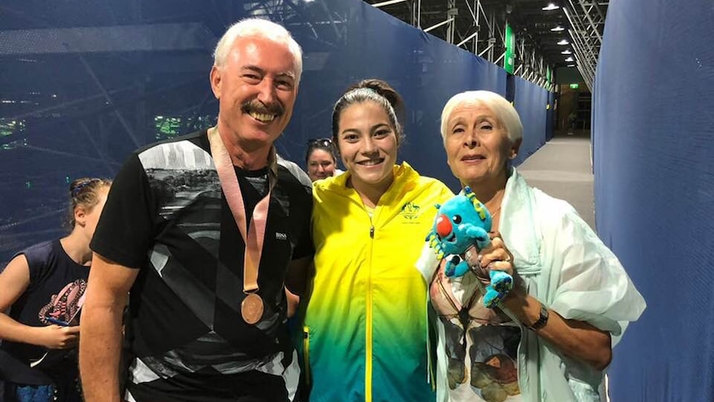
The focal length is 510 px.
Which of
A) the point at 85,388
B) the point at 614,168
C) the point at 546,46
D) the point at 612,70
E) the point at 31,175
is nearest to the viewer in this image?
the point at 85,388

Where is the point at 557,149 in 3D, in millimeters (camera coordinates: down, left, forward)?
(-2040, -7978, 20375)

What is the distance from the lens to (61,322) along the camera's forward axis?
1806 mm

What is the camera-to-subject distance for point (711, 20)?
91 cm

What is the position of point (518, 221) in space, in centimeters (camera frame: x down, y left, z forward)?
(5, -41, 129)

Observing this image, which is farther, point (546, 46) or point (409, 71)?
point (546, 46)

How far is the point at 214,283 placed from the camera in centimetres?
128

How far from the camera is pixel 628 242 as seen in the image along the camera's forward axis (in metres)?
2.27

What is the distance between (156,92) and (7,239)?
35.0 inches

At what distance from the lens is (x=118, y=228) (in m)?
1.20

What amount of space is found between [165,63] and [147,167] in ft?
4.46

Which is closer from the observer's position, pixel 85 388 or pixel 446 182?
pixel 85 388

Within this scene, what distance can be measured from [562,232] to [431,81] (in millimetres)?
5320

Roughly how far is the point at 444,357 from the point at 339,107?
822 millimetres

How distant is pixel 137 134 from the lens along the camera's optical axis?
229 cm

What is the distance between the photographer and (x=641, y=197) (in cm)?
192

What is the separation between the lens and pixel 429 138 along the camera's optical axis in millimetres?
6242

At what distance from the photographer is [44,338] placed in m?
1.76

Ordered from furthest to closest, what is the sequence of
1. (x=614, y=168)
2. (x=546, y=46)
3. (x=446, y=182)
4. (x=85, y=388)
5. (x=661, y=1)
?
(x=546, y=46) → (x=446, y=182) → (x=614, y=168) → (x=661, y=1) → (x=85, y=388)

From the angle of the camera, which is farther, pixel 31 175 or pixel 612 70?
pixel 612 70

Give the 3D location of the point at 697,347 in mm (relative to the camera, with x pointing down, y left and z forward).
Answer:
(264, -613, 922)

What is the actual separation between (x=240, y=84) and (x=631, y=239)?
1723mm

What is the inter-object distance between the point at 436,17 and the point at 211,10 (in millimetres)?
12328
